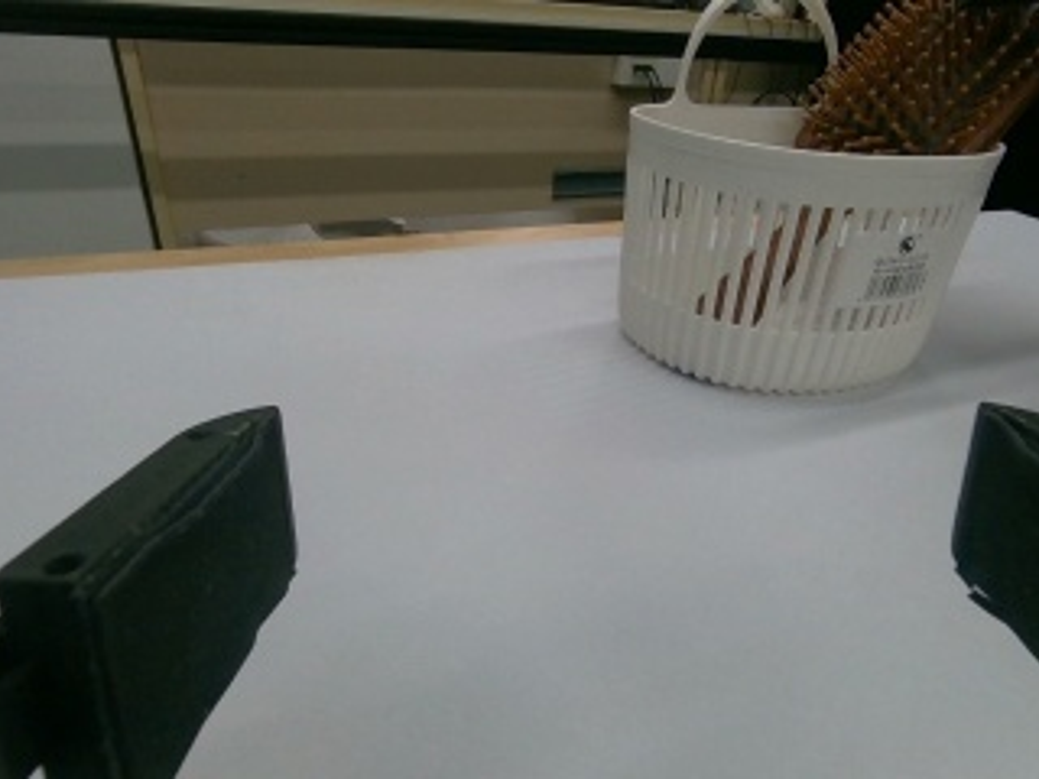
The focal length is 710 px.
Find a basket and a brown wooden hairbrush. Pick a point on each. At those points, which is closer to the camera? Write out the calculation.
Basket: at (790, 245), depth ≈ 26.3 cm
Brown wooden hairbrush: at (926, 89), depth ≈ 30.2 cm
Compare the depths: 26.3 < 30.2
Answer: basket
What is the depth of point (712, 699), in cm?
16.8
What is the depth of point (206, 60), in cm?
119.4
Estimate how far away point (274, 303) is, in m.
0.35
